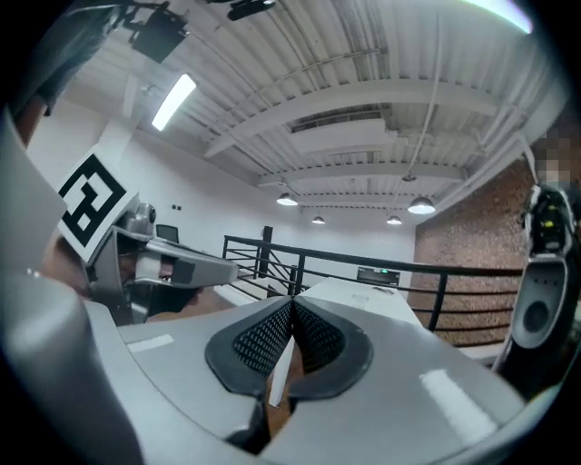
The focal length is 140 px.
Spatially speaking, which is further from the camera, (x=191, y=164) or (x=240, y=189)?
(x=240, y=189)

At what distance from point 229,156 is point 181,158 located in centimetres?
127.8

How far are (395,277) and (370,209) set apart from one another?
332.2 centimetres

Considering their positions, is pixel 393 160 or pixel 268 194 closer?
pixel 393 160

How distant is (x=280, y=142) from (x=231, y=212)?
2363 mm

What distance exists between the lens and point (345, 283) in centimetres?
104.4

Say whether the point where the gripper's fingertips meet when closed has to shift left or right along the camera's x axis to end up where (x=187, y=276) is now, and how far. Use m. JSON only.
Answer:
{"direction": "left", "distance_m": 0.088}

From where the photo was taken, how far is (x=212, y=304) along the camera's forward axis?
1.702 m

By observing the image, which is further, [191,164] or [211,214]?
[211,214]

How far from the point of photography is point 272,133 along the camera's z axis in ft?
7.832

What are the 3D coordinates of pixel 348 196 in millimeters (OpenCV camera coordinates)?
(2098, -1237, 4841)

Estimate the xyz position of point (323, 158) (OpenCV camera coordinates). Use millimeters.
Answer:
(752, -1698, 3009)

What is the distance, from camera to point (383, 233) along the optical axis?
5202mm

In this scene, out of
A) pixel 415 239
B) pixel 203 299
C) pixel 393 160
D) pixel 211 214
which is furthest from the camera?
pixel 415 239

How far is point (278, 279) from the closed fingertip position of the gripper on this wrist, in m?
1.619

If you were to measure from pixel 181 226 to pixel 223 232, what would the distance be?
118.4 cm

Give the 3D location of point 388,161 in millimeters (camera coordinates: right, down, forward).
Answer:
(2147, -1532, 2509)

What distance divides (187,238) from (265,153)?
9.198 ft

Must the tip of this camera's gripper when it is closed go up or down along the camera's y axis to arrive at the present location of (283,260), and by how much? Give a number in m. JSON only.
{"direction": "down", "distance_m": 1.185}

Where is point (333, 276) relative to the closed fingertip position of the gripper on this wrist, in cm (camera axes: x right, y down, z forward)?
(41.4, 40.7, 116.6)

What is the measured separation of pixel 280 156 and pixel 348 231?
4338 millimetres

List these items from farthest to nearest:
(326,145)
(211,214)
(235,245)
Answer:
(235,245)
(211,214)
(326,145)

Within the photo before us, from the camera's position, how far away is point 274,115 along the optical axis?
5.489 ft

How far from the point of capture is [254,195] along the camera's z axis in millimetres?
4461

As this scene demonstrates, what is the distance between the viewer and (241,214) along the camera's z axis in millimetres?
4085

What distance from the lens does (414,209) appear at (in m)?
2.127

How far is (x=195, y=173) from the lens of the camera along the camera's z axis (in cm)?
276.9
